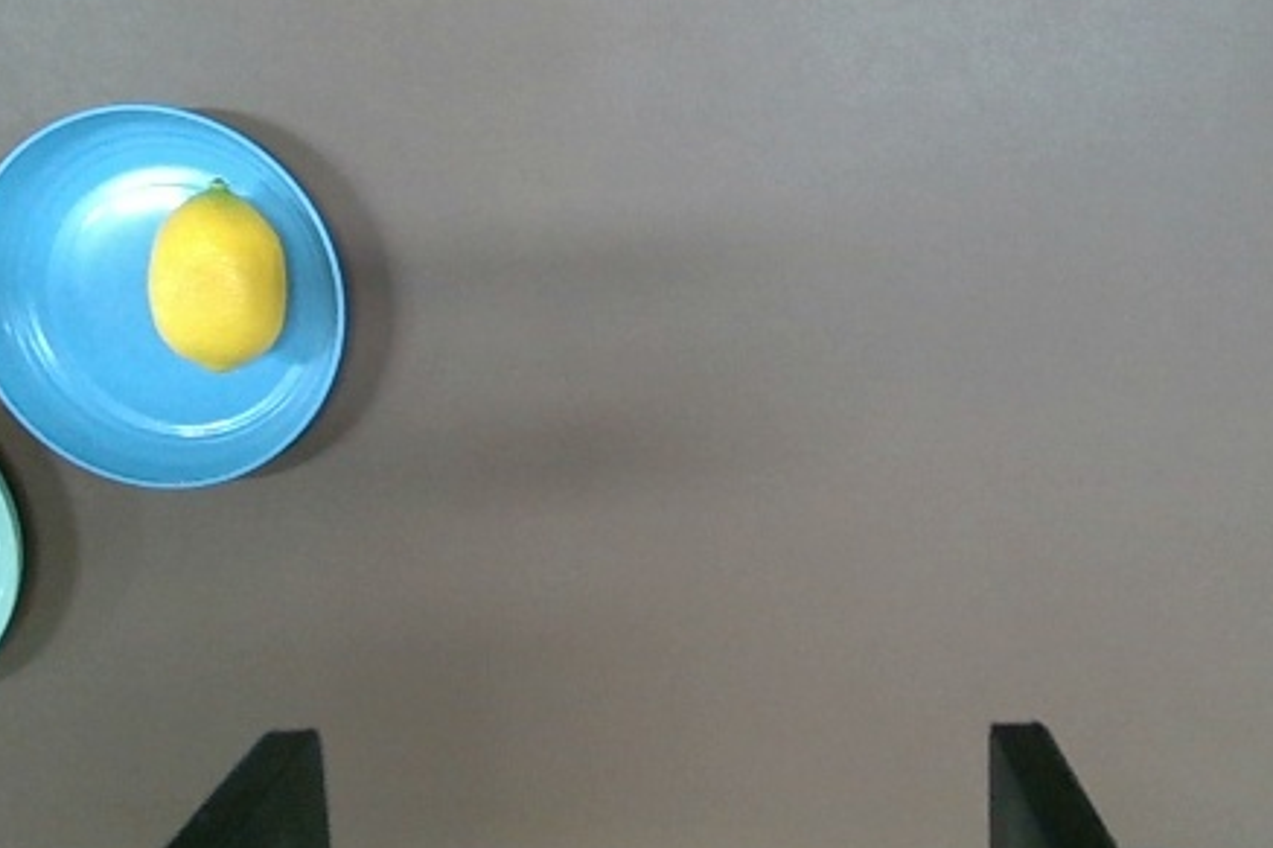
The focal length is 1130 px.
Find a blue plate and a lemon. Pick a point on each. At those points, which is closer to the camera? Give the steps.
Blue plate: pixel (71, 211), depth ≈ 59.7 cm
Lemon: pixel (219, 266), depth ≈ 53.5 cm
Compare the depths: 53.5 < 59.7
Closer: lemon
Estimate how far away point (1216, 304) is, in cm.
59.0
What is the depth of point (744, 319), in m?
0.600
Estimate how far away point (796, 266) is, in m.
0.594
